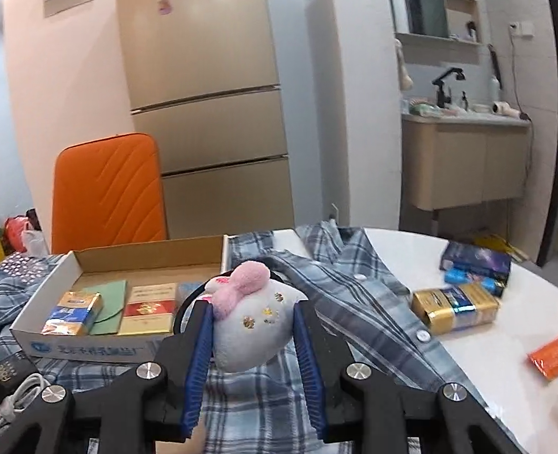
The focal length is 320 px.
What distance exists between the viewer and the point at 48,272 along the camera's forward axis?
0.430 m

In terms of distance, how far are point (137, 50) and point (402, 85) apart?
99.8 cm

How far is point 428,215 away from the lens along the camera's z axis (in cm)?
179.3

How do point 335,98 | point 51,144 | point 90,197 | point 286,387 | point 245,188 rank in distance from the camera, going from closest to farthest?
point 286,387 < point 90,197 < point 245,188 < point 335,98 < point 51,144

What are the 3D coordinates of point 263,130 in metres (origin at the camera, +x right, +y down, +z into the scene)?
(-0.048, -0.326, 1.065)

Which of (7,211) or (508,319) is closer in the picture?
(508,319)

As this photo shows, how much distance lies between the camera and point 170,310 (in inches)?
12.19

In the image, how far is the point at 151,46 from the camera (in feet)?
2.937

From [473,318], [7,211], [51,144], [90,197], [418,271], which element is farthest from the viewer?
[7,211]

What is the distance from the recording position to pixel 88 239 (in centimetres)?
70.9

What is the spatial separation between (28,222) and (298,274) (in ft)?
9.401

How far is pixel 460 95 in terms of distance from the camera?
1.532m

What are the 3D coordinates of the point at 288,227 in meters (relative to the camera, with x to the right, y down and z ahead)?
(0.035, 0.002, 1.215)

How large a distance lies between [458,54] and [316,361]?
202.6cm

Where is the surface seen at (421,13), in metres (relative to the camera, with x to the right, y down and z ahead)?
(0.786, -1.118, 1.325)

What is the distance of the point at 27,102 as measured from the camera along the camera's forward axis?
1278mm

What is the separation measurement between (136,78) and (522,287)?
114.8cm

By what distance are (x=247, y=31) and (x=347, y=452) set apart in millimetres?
1100

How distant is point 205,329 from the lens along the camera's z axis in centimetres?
9.9

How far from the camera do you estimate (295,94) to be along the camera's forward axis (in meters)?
1.529

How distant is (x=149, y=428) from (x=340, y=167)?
1.346m

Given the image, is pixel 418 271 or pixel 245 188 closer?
pixel 418 271

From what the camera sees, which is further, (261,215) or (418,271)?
(261,215)
